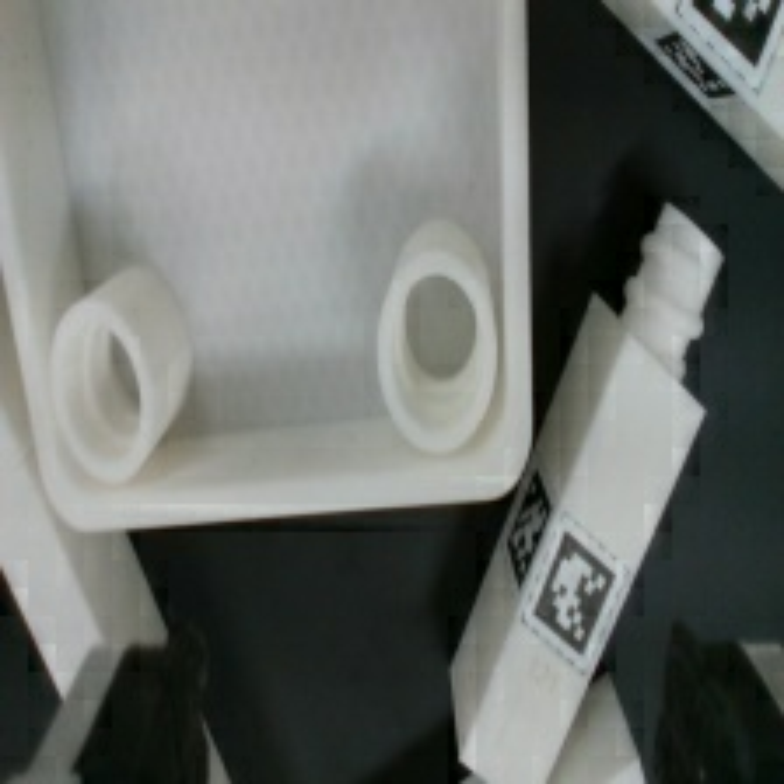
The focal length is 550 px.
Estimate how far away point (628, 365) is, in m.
0.174
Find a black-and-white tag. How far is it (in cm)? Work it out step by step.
Position in the image: (572, 593)
Edges: (533, 576), (617, 610)
Size in the image = √((617 − 533)² + (610 − 576)²) = 91 px
Real size ≈ 2.9 cm
Distance from the camera = focal length × real size / size in the image = 550 × 2.9 / 91 = 17.5 cm
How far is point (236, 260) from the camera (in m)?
0.189
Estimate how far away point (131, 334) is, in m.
0.168
